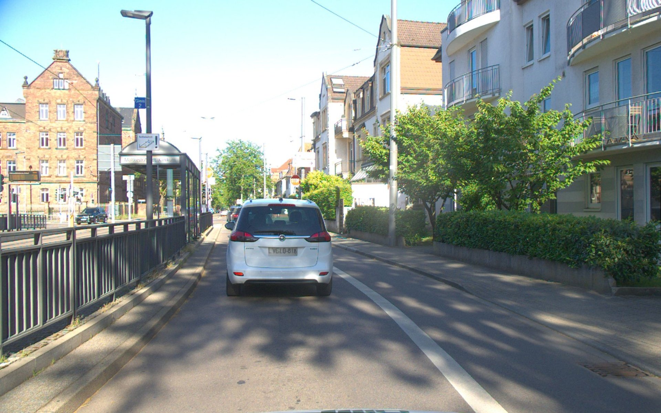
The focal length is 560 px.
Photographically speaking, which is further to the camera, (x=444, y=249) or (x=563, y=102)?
(x=563, y=102)

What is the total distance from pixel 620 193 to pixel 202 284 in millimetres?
11338

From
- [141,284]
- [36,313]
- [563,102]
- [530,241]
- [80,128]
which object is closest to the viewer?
[36,313]

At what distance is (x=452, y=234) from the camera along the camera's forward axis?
15.5m

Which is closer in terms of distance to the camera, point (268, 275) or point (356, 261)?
point (268, 275)

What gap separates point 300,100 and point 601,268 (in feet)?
122

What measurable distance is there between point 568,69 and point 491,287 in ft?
31.8

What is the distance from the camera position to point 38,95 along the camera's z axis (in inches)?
3108

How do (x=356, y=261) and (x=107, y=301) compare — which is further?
(x=356, y=261)

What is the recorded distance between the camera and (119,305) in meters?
6.99

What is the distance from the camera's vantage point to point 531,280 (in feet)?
35.1

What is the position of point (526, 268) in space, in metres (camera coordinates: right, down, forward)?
(4.06, 1.33, 11.85)

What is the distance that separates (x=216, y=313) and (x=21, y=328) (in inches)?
136

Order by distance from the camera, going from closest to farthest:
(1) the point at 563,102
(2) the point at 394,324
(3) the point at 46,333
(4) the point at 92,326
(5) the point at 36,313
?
(5) the point at 36,313, (3) the point at 46,333, (4) the point at 92,326, (2) the point at 394,324, (1) the point at 563,102

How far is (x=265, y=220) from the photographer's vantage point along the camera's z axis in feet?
28.8

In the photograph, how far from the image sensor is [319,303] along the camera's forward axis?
885 cm

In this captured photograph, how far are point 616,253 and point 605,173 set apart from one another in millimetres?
7148

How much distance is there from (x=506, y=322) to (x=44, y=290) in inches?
222

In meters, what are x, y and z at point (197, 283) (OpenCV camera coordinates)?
(-2.64, 1.46, 10.60)

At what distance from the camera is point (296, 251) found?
8848 mm

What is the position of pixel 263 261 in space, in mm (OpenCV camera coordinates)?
(-1127, 874, 8714)

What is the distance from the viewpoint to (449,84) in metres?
26.5

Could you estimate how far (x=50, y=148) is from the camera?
79217 millimetres
